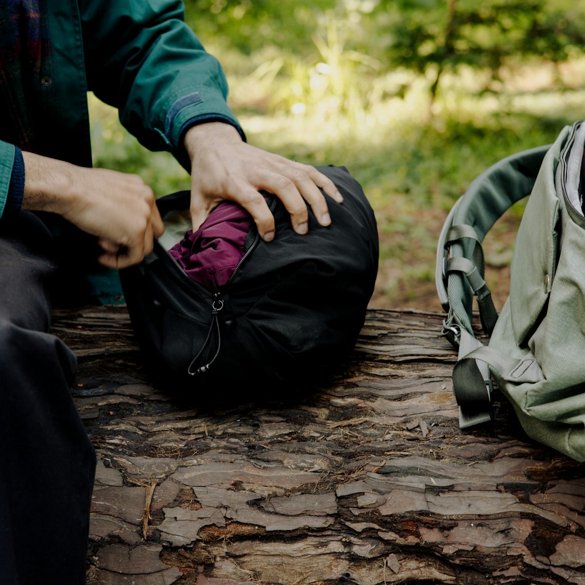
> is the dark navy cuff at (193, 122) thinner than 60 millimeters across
no
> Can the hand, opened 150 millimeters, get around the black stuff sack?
no
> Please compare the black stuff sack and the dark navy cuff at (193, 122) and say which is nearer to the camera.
the black stuff sack
